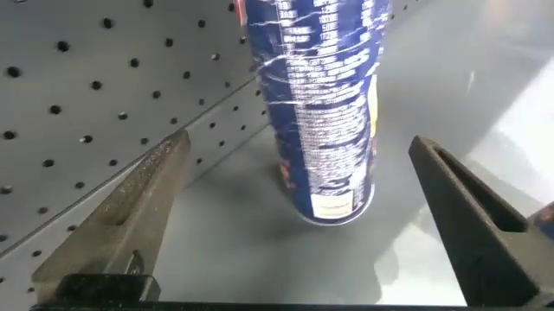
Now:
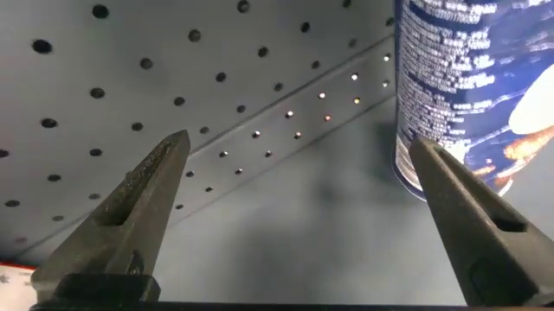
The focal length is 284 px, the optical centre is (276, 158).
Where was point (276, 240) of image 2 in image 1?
[162, 273]
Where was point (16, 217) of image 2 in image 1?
out of view
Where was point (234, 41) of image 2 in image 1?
[94, 110]
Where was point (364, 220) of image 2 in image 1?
[235, 238]
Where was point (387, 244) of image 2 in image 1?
[252, 253]
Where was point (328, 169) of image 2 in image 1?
[205, 203]
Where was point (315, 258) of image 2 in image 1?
[197, 280]
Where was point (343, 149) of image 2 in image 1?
[216, 184]
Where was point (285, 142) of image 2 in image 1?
hidden
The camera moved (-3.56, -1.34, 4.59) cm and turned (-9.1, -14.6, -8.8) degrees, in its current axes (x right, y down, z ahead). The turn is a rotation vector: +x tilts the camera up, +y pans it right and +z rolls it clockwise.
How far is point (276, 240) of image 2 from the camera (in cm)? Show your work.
Same point in image 1: (162, 273)
Lens distortion: small
Corrected for the turn = (162, 273) rotated by (9.1, 14.6, 8.8) degrees = (232, 206)
Shift in x = 232 - 276 = -44 px
Pixels from centre = 232 - 276 = -44 px
Depth = (focal length × move right - pixels from centre × move ahead) / shift = (284 × (-3.56) - (-44) × 4.59) / (-44) = (-1011.04 - (-201.96)) / (-44) = -809.08 / (-44) = 18.4 cm
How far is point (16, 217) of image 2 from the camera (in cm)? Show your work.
Same point in image 1: out of view, so can't triangulate
Depth ≈ 15.2 cm
